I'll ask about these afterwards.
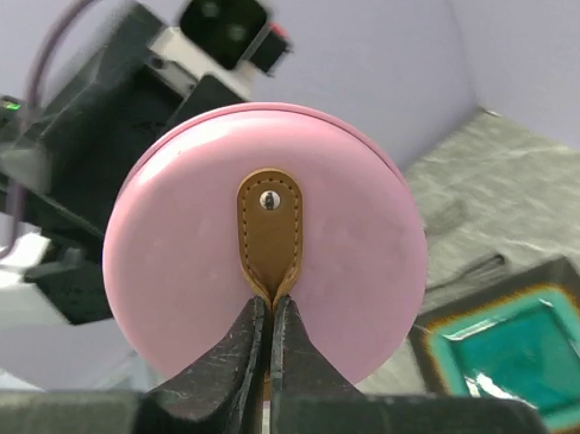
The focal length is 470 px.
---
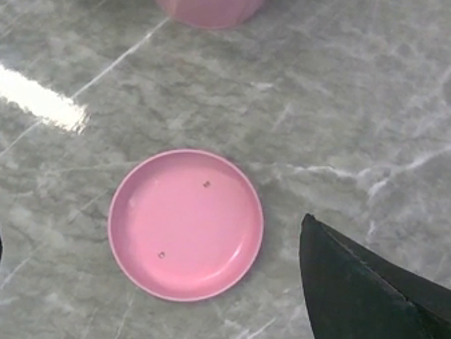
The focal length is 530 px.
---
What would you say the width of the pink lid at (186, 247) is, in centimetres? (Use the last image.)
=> 11.2 cm.
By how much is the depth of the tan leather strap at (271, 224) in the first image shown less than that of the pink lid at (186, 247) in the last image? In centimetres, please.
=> 26.8 cm.
